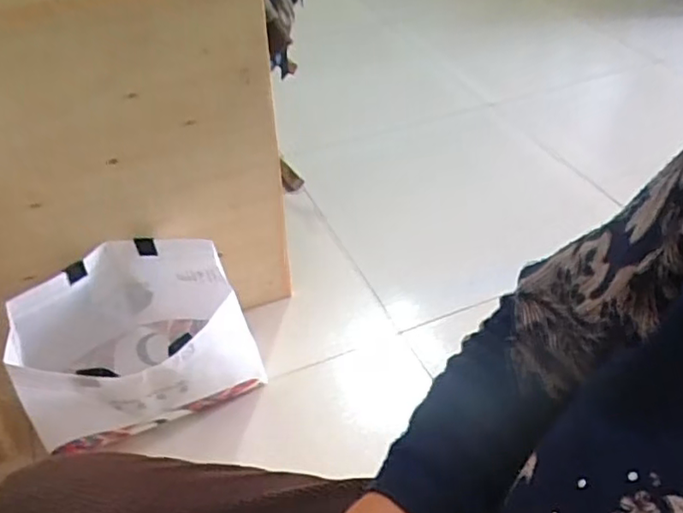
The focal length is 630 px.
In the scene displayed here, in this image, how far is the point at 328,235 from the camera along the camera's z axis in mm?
1374

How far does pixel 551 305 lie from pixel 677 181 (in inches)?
3.60

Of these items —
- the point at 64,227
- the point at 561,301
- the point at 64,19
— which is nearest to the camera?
the point at 561,301

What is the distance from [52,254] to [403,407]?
62.9 cm

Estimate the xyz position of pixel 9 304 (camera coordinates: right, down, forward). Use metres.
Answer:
(-0.453, 0.066, 0.867)

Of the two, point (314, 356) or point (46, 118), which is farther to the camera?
point (314, 356)

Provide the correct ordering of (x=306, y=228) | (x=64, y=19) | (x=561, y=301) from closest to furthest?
(x=561, y=301) < (x=64, y=19) < (x=306, y=228)

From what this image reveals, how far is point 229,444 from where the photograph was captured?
40.54 inches

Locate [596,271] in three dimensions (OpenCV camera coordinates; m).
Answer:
(0.120, 0.007, 0.290)

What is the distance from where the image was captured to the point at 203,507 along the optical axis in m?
0.40

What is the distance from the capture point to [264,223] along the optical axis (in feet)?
3.58

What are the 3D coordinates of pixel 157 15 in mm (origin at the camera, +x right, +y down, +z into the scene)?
(-235, -309, 817)

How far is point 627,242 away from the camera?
0.887 ft

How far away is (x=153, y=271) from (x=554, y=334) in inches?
31.37

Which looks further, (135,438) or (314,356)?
(314,356)

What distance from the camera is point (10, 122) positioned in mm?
811

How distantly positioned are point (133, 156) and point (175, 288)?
0.23 m

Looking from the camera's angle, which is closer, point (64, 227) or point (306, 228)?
point (64, 227)

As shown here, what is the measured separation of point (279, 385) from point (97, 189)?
1.397 feet

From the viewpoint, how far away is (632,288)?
0.25 metres

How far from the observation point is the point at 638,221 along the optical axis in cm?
27.2

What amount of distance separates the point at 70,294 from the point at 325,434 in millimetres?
476

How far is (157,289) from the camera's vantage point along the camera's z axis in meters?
1.02
